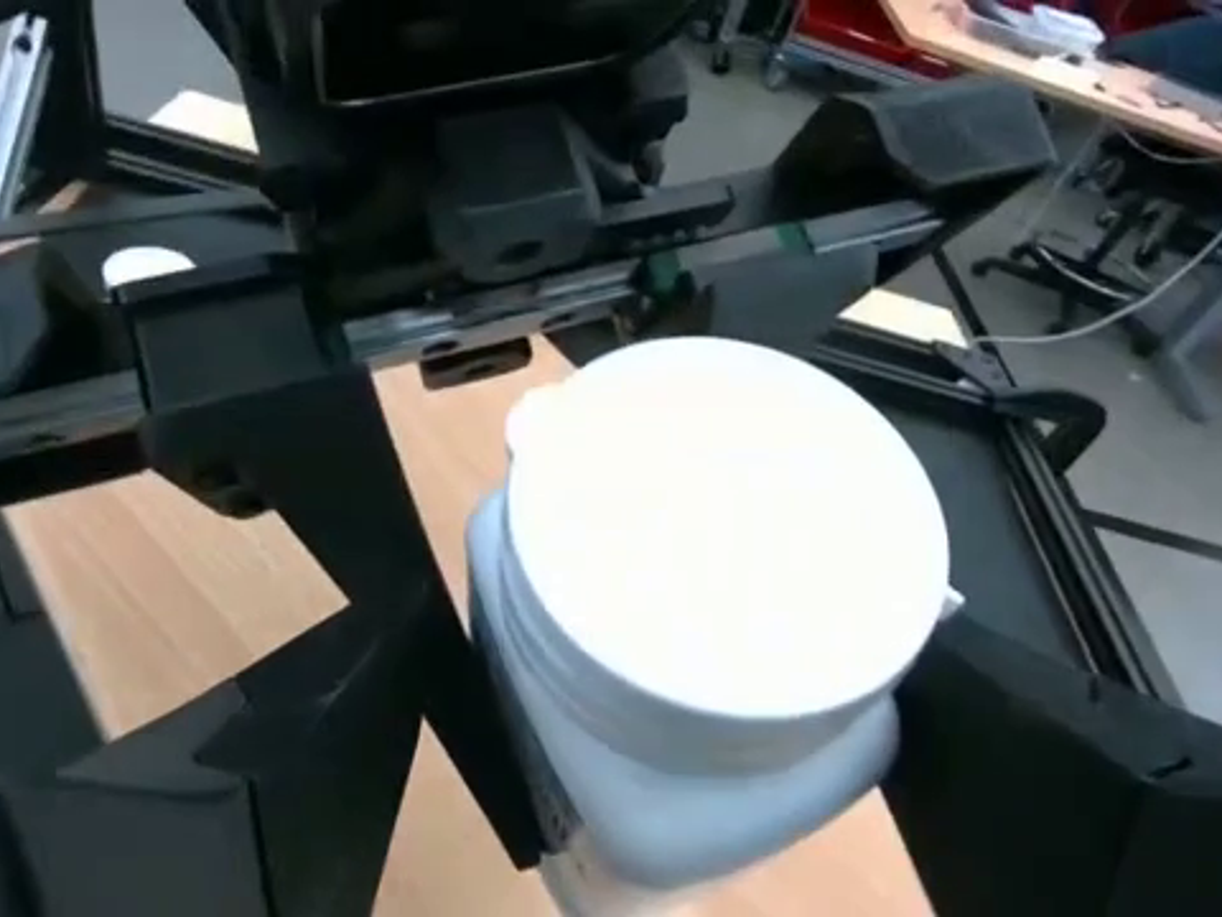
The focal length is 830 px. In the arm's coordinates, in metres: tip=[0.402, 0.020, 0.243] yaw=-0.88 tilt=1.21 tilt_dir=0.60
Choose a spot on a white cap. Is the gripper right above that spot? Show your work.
White cap: pixel (724, 546)
Where the gripper would land: (627, 603)
Gap right in the picture ≈ -0.003 m
Gap up in the picture ≈ -0.021 m (as if seen from straight overhead; perspective puts the point's pixel above the landing spot)
Picture right, in the arm's axes = (cos(yaw), sin(yaw)) = (cos(-0.88), sin(-0.88)) = (0.637, -0.771)
Picture up, in the arm's axes = (-sin(yaw), cos(yaw)) = (0.771, 0.637)
Move = gap right × picture right + gap up × picture up = -0.003 × (0.637, -0.771) + (-0.021) × (0.771, 0.637) = (-0.018, -0.011) m
New position = tip + move = (0.402, 0.020) + (-0.018, -0.011) = (0.384, 0.009) m
Length of the move = √((-0.018)² + (-0.011)²) = 0.021 m
Lined up (within 0.02 m)? 0.021 ≥ 0.02, so no
